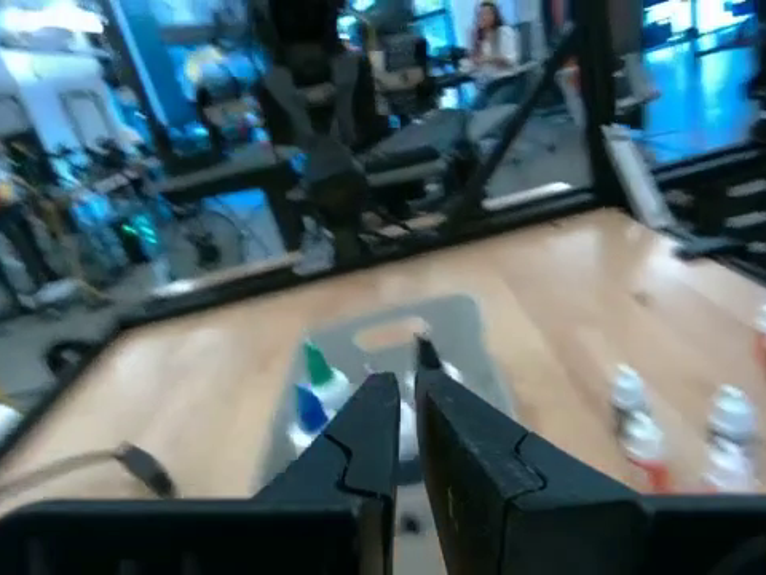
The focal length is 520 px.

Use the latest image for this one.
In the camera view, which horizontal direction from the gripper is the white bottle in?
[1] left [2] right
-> [2]
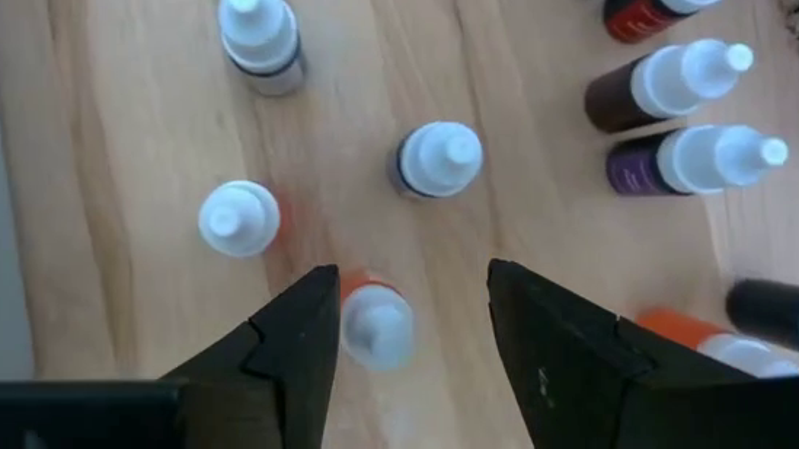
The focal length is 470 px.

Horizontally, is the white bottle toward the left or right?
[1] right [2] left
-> [2]
